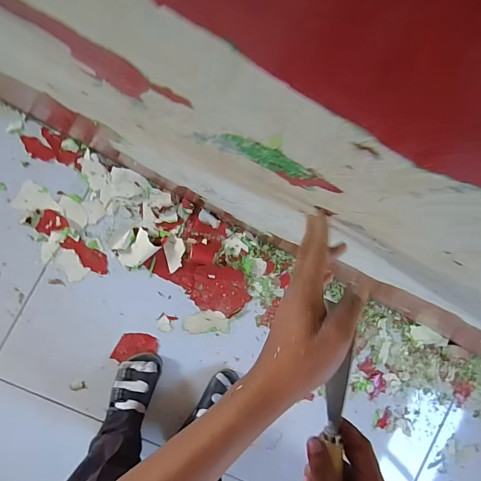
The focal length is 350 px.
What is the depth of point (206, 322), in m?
0.929
